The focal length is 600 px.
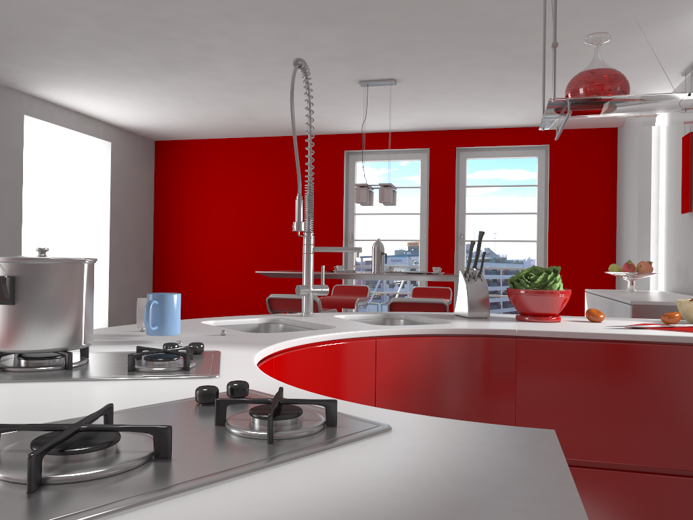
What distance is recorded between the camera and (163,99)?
18.6 ft

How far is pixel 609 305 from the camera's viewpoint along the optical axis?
13.9ft

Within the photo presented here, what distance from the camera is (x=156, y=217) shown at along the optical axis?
302 inches

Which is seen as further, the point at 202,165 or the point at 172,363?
the point at 202,165

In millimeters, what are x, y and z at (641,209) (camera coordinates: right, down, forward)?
(2673, -457, 5444)

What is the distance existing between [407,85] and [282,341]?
4.04 m

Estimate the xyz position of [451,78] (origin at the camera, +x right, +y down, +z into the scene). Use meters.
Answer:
(0.86, -1.48, 4.90)

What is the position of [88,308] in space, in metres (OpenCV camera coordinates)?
(-0.48, 0.09, 1.11)

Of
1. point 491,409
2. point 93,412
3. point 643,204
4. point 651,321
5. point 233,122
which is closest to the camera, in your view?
point 93,412

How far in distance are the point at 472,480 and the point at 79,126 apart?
6.61 metres

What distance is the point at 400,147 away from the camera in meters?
6.93

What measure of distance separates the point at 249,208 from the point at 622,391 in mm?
5991

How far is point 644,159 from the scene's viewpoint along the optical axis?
17.9 ft

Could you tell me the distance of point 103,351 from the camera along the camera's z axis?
1318 millimetres

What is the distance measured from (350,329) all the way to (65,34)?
11.3 ft

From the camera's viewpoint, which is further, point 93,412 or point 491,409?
point 491,409

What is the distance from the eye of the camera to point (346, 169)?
7208 millimetres

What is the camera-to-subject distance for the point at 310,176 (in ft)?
7.34

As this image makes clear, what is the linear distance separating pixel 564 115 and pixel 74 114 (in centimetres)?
549

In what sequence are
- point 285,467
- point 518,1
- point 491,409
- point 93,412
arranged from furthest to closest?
1. point 518,1
2. point 491,409
3. point 93,412
4. point 285,467

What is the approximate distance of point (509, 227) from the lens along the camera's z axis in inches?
266

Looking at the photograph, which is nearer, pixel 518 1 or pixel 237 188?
pixel 518 1

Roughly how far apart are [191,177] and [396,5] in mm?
4631
